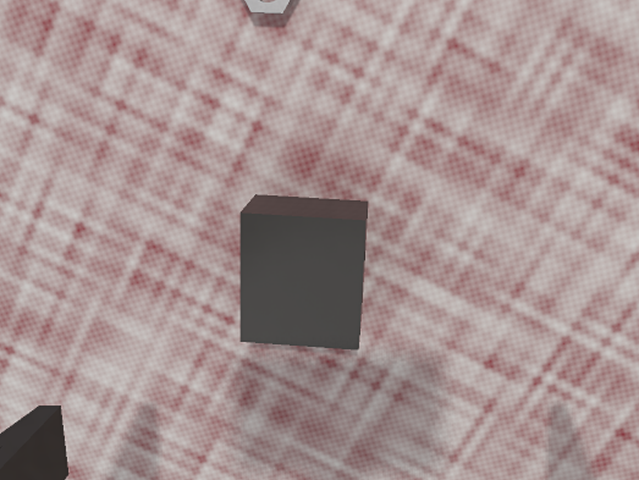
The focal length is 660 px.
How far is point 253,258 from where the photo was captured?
6.24 inches

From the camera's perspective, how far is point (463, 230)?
171 millimetres

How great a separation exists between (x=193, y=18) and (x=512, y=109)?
0.268 feet

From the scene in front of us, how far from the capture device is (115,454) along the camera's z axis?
20.2cm

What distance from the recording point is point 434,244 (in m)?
0.173

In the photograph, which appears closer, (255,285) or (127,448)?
(255,285)

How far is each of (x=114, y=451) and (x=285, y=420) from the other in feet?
0.178

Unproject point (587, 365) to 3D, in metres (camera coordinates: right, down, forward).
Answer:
(0.074, 0.035, 0.179)

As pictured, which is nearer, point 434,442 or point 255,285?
point 255,285

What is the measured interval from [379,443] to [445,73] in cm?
10.7

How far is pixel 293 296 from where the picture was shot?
6.32 inches

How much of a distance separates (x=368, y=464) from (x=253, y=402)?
3.9 cm

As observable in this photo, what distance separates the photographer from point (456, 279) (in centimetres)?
17.5

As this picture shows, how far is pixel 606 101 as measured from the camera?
0.158 m

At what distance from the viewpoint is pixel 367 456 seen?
0.636 ft

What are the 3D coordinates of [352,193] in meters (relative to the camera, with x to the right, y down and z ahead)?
(0.009, -0.012, 0.171)

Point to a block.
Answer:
(302, 271)
